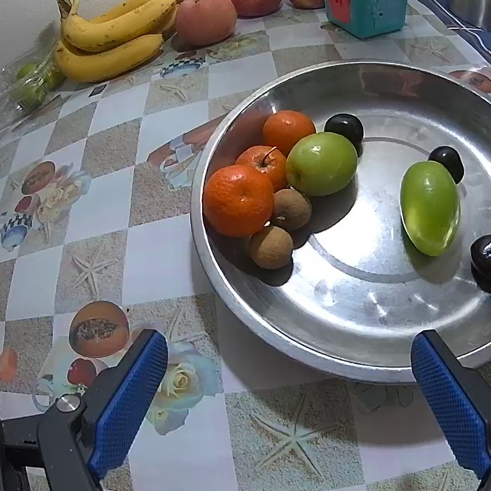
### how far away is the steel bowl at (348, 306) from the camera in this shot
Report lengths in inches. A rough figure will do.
7 inches.

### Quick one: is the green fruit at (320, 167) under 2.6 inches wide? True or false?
True.

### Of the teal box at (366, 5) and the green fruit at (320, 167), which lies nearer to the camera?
The green fruit.

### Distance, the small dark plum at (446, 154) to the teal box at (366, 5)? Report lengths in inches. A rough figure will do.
8 inches.

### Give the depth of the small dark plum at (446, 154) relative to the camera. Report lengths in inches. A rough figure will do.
8 inches.

